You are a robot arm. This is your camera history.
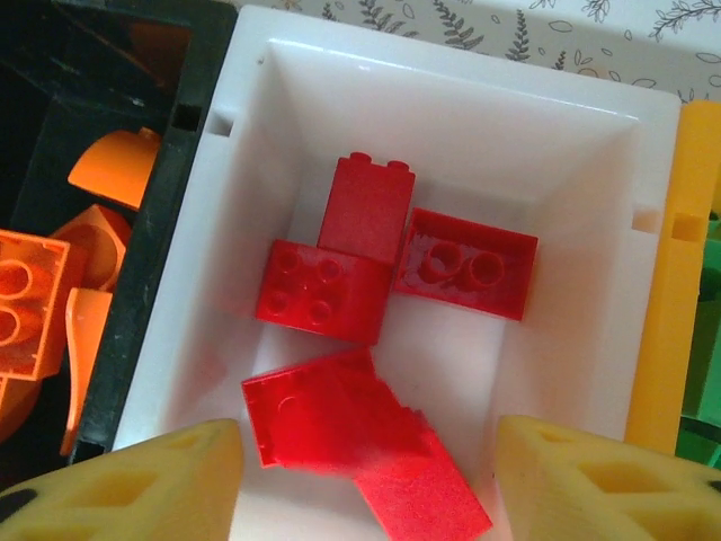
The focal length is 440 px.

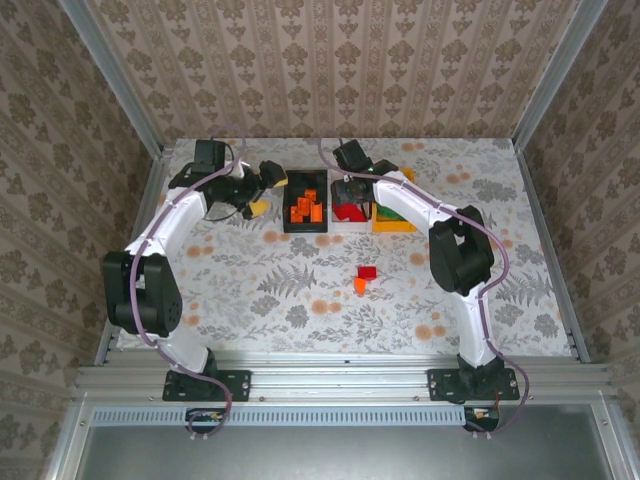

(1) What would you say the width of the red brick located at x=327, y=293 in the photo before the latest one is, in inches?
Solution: 1.2 inches.
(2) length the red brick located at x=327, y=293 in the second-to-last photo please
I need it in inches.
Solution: 1.8 inches.
